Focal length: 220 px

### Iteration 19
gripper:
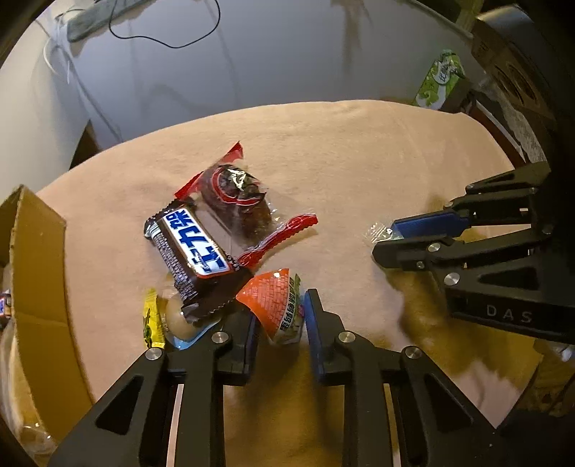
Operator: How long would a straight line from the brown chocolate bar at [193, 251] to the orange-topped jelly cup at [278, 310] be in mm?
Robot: about 56 millimetres
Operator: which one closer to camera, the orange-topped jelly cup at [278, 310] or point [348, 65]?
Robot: the orange-topped jelly cup at [278, 310]
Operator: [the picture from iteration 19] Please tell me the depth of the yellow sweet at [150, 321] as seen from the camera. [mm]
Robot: about 107 millimetres

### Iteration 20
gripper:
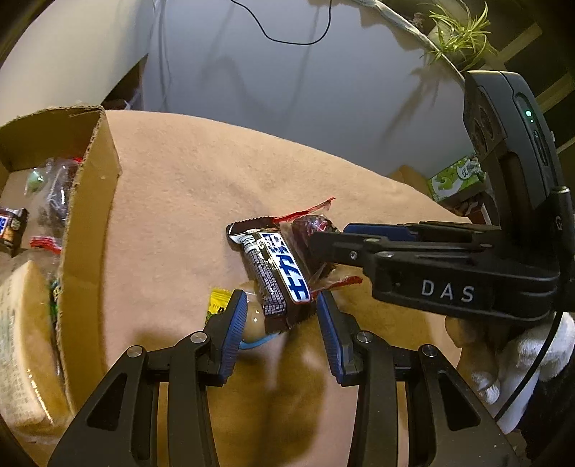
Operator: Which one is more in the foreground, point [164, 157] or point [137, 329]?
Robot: point [137, 329]
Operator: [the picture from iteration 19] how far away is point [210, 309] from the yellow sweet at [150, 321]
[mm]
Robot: about 40 millimetres
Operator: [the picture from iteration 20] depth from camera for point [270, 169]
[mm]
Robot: about 192 millimetres
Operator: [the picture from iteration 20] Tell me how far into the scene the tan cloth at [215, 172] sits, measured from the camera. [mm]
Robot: about 171 millimetres
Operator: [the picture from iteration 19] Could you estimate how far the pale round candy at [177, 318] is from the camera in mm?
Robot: about 109 millimetres
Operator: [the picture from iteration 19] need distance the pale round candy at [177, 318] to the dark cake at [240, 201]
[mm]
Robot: about 77 millimetres
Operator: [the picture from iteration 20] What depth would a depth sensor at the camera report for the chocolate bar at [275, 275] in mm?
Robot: about 140 millimetres
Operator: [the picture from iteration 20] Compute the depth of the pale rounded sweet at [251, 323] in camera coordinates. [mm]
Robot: about 129 millimetres
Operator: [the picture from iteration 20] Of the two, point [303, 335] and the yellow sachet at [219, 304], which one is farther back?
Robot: point [303, 335]
